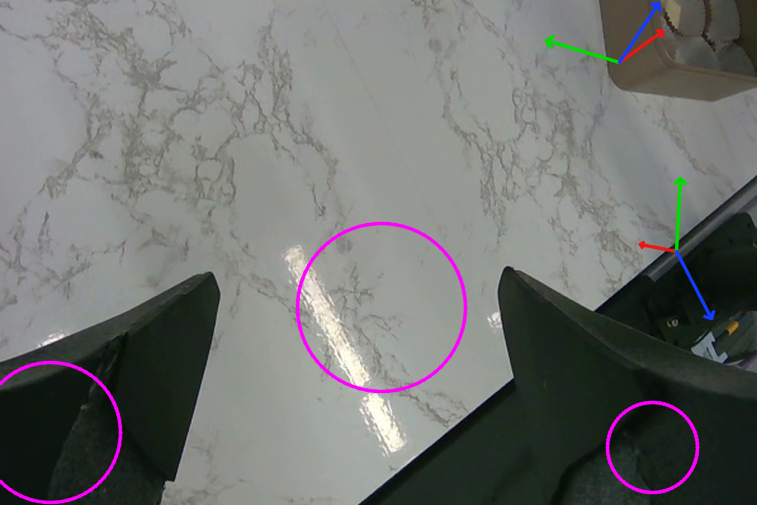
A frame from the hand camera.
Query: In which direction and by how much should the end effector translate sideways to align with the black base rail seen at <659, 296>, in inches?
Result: right by 11.5
